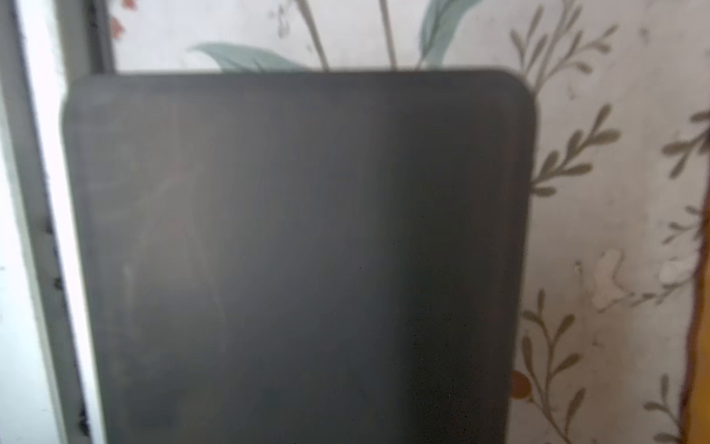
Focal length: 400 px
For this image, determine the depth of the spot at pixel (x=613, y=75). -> approx. 104 mm
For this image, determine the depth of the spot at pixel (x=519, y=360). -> approx. 109 mm
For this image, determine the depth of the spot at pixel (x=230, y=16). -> approx. 97 mm
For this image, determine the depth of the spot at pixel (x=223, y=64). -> approx. 98 mm
